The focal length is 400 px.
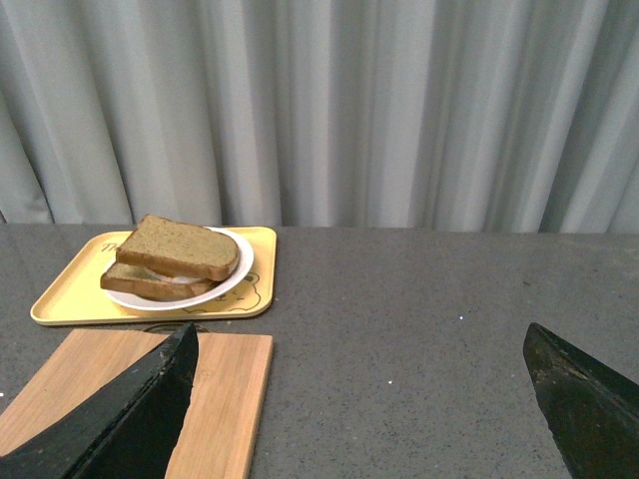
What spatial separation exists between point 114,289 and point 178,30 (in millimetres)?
377

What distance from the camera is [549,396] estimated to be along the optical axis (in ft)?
0.293

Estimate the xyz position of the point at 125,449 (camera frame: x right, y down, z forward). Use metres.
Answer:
(-0.034, 0.036, 0.070)

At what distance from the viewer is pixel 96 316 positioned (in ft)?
1.652

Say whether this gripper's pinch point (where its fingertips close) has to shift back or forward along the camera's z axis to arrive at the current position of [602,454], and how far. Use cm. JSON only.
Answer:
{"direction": "back", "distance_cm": 2.5}

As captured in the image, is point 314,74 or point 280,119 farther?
point 280,119

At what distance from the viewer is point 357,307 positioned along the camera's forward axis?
527mm

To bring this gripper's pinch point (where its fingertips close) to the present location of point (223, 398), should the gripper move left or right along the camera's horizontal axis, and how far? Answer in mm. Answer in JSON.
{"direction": "left", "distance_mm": 99}

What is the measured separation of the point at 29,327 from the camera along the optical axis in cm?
49.8

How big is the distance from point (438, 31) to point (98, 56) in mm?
510

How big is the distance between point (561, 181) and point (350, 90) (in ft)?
1.328

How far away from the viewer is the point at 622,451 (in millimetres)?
71

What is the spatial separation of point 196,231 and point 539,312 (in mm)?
470

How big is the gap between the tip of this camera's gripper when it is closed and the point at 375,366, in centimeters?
36.1

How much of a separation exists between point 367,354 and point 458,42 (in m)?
0.487

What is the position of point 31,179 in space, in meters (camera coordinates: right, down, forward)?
(-0.515, -0.117, 0.703)

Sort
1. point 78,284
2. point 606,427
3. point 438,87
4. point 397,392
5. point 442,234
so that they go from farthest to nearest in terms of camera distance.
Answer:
point 442,234 > point 438,87 > point 78,284 > point 397,392 > point 606,427

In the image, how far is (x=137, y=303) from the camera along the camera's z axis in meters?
0.485

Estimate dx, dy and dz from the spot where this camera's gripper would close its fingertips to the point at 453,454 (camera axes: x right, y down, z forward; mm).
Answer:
(111, 165, 252)

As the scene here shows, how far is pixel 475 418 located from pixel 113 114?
26.35 inches

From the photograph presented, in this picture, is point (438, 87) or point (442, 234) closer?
point (438, 87)

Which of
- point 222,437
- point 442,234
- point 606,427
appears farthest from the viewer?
point 442,234

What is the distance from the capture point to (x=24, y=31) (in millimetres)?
547

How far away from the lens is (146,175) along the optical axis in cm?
68.2

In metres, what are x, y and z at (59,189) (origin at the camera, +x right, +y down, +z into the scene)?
(-0.468, -0.099, 0.707)

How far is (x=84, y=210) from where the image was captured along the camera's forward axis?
0.709 m

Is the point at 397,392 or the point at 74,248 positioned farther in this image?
the point at 74,248
